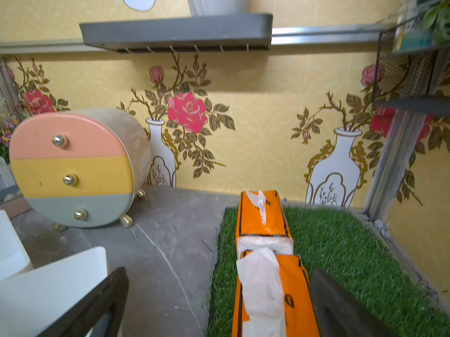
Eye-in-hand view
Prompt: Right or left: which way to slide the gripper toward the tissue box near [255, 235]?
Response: right

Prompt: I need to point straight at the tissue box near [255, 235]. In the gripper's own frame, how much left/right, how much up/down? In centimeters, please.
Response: 6.6 cm to the right, 14.7 cm down

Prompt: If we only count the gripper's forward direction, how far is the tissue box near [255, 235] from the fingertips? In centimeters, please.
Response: 17.6 cm

